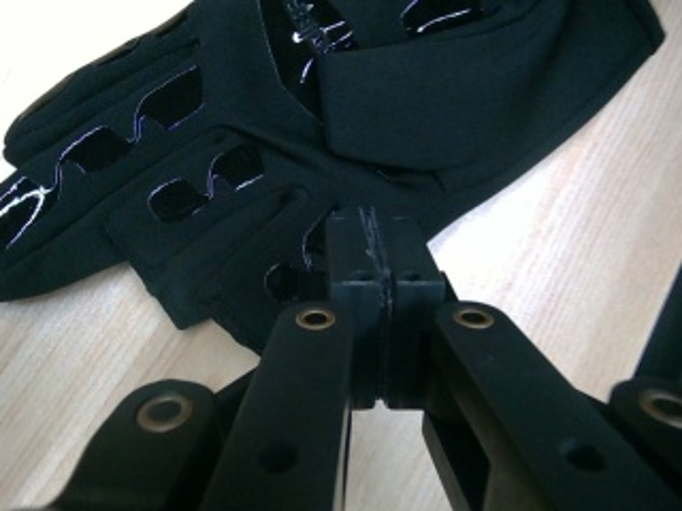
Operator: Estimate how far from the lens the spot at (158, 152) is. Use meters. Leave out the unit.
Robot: 0.112
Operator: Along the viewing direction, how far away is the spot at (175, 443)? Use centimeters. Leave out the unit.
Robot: 5.4
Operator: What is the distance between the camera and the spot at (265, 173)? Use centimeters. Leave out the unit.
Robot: 12.1
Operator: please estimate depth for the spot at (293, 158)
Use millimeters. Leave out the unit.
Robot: 124
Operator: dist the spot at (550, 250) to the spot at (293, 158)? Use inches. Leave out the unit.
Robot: 3.7
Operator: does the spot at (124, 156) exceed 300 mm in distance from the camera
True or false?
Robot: False.
